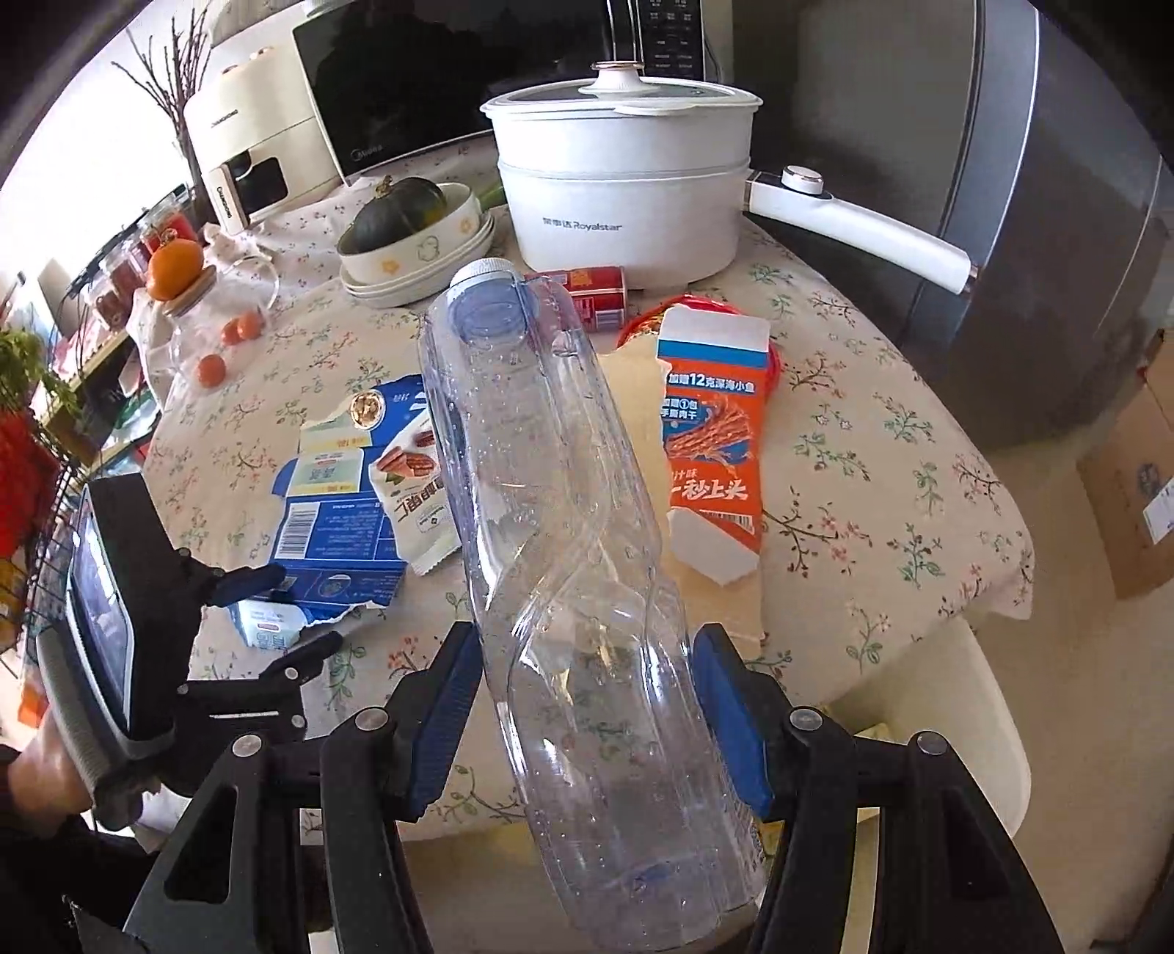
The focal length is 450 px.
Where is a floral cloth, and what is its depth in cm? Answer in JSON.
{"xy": [890, 521], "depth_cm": 23.2}
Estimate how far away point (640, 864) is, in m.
0.09
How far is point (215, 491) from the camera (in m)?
0.30
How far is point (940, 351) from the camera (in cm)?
35.8
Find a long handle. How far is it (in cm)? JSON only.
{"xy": [772, 197], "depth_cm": 27.5}
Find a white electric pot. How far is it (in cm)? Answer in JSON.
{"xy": [625, 170], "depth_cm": 24.6}
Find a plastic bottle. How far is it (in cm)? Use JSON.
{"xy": [646, 839], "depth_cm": 9.5}
